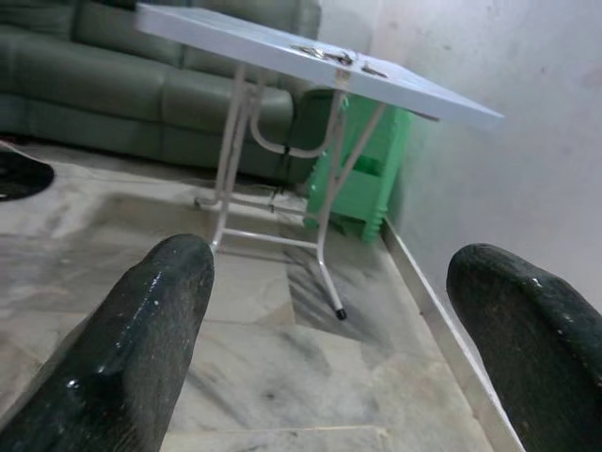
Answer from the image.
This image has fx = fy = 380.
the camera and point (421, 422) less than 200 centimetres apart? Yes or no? yes
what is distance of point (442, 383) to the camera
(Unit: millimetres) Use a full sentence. From the lens, point (442, 383) is about 1106 millimetres away.
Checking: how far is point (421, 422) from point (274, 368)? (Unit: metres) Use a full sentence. In the real scene, point (421, 422) and point (274, 368) are separated by 0.399 metres, point to point.
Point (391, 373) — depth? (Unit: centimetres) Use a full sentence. From the lens, point (391, 373) is about 108.1 centimetres away.
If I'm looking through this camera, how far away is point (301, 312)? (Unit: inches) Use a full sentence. The camera sees point (301, 312) at a depth of 47.0 inches.
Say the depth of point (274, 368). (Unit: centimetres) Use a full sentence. The z-distance from the camera to point (274, 368) is 98.6 centimetres.
